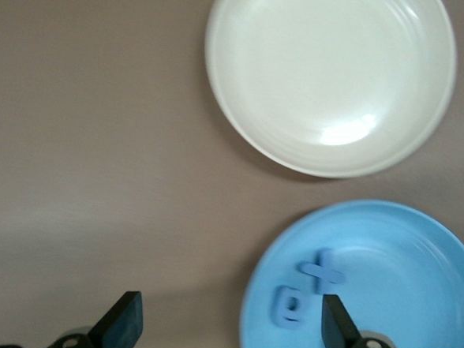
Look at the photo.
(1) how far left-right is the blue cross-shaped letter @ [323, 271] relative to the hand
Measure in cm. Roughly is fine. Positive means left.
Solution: -7
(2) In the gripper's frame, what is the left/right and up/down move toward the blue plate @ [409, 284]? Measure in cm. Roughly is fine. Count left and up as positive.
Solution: [-14, -2]
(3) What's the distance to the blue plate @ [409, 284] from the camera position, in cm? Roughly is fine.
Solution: 25
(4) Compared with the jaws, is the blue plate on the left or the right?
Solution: right
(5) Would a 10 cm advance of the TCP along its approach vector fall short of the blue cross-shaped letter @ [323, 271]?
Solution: no
